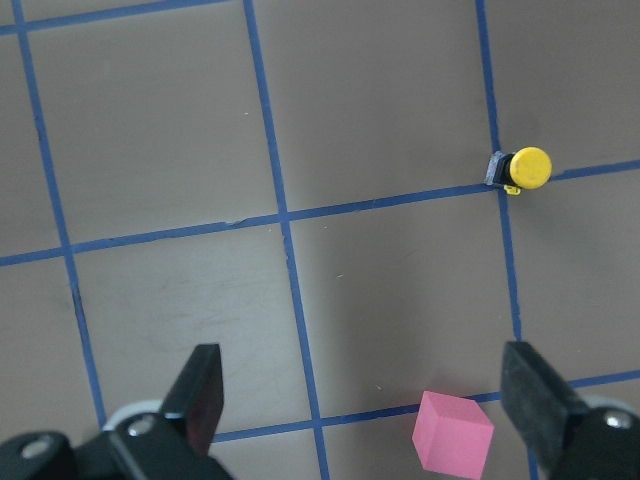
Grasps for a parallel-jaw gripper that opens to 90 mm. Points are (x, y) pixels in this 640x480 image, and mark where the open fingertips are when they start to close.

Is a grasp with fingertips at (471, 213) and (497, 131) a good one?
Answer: No

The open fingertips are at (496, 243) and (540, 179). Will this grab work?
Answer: No

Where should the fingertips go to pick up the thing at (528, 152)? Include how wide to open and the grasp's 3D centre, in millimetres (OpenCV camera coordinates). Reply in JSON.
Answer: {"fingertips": [[518, 138], [522, 199]], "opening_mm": 59, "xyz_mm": [188, -68, 456]}

